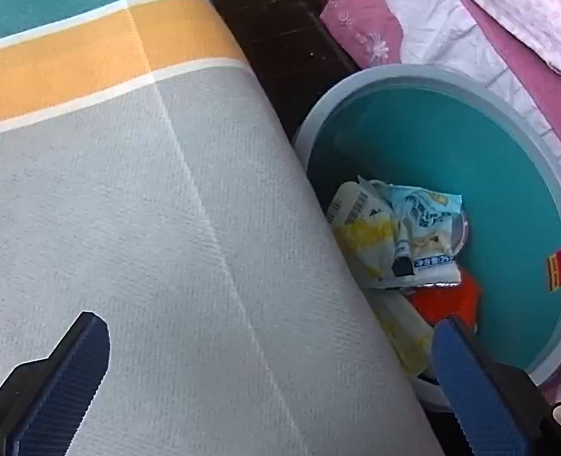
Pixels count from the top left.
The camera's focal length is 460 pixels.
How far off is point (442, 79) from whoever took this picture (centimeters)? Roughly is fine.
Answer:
I'd say 31 centimeters.
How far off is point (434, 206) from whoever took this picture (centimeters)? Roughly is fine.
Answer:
I'd say 38 centimeters.
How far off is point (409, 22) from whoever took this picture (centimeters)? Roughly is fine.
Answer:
I'd say 47 centimeters.
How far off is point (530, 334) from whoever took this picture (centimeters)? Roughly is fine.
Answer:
I'd say 30 centimeters.
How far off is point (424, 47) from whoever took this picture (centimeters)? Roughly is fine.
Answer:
I'd say 45 centimeters.
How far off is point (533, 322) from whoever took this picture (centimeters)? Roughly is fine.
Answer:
I'd say 31 centimeters.
